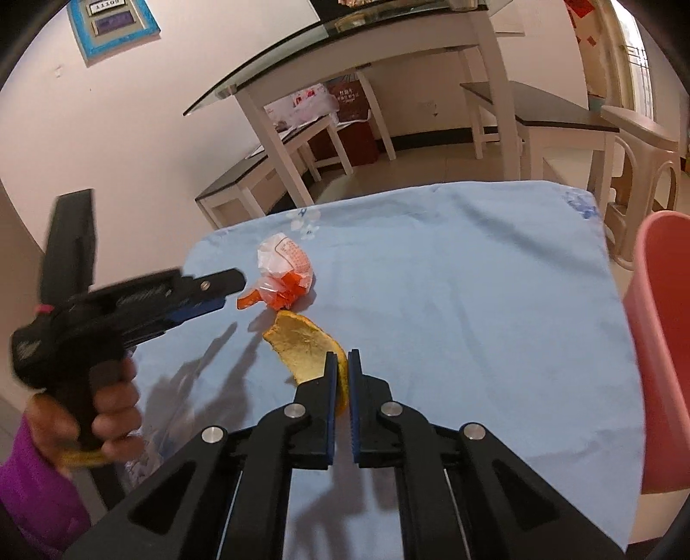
Do you have the peel in sight? Answer in JSON.
=> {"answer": true}
What distance is there between pixel (469, 369) and pixel (416, 261), in metres? Answer in JSON.
=> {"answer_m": 0.097}
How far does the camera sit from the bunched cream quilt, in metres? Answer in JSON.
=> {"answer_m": null}
